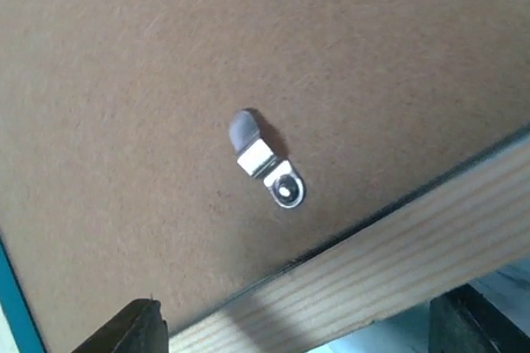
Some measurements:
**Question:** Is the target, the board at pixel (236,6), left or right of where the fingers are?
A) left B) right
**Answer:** A

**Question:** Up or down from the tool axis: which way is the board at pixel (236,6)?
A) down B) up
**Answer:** B

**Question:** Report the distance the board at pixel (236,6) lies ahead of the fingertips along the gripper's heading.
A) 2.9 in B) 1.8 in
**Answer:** B

